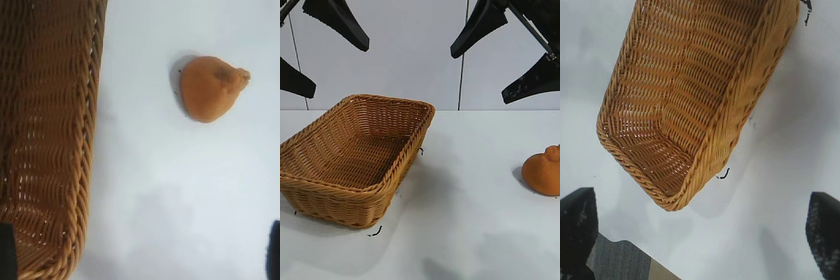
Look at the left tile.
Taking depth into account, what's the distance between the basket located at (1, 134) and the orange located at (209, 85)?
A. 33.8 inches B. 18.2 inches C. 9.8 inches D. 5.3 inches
C
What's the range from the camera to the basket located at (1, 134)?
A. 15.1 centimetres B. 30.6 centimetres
B
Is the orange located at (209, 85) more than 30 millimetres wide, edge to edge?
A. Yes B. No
A
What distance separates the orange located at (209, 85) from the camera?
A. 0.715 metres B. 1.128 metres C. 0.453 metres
C
